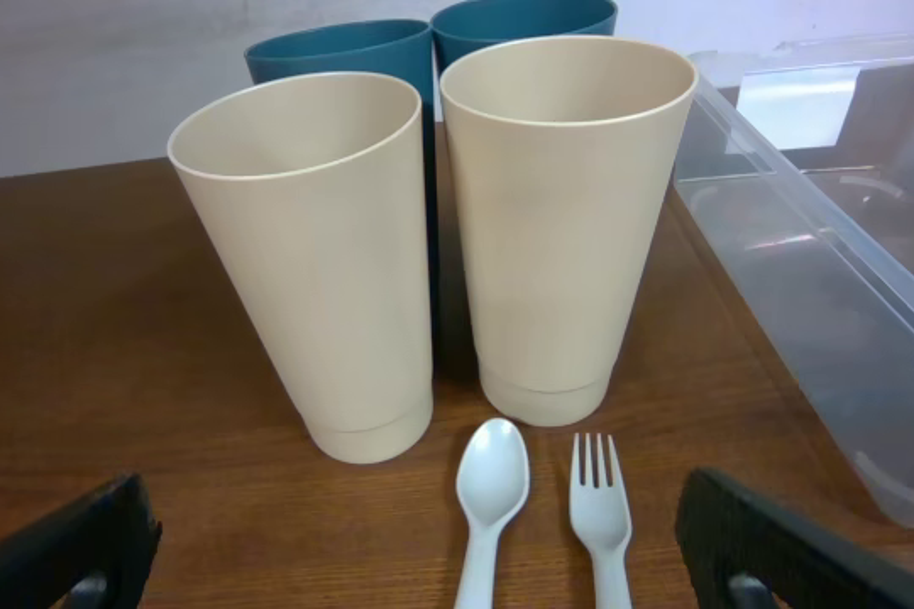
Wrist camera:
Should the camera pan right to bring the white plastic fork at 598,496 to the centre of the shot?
Yes.
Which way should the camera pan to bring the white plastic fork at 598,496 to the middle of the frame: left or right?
Right.
